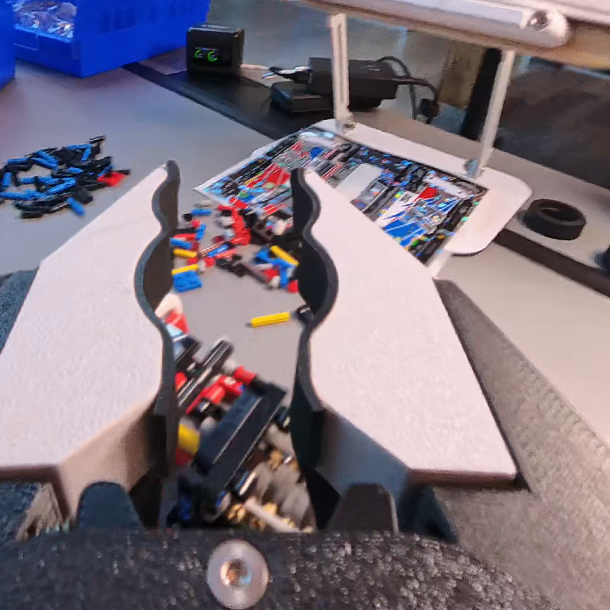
### How far is the surface at (264, 248) from where the picture was taken? Reply in plain English.
Estimated at 0.365 meters.

### What's the z-distance of the surface at (379, 161) from the camera? Reply in plain English.
Close to 0.469 meters.

### Tell me how far into the scene the surface at (389, 227) sits, measured from the camera. Reply in plain English.
The camera is 0.409 meters from the surface at (389, 227).

### Along the viewing direction, how far away is the surface at (546, 447)? Reply in plain English.
Looks like 0.074 meters.

### Depth of the surface at (535, 110) minus depth of the surface at (156, 565)? Reply in plain English.
About 2.711 meters further away.

